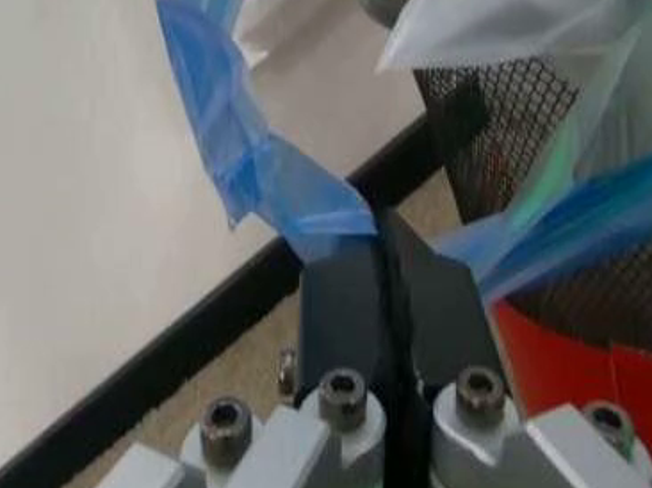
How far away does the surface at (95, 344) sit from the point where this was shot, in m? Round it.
0.54 m

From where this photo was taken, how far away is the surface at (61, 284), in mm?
513 mm

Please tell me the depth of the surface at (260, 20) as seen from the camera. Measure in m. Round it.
0.45 m

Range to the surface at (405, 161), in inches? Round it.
24 in

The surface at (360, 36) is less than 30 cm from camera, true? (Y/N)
N

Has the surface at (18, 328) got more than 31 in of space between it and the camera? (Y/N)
N

